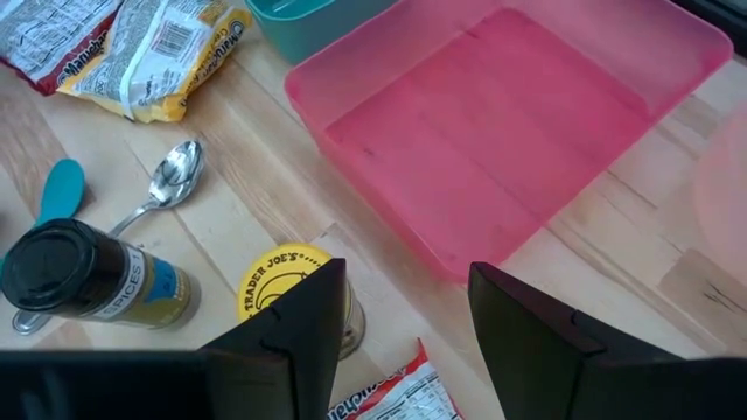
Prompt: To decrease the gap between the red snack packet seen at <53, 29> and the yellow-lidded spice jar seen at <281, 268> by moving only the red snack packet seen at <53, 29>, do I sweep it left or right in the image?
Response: right

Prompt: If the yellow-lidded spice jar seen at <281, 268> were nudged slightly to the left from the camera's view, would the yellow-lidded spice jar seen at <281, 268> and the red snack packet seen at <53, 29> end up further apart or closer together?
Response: closer together

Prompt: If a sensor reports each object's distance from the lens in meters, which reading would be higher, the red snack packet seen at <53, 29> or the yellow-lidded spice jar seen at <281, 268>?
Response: the red snack packet

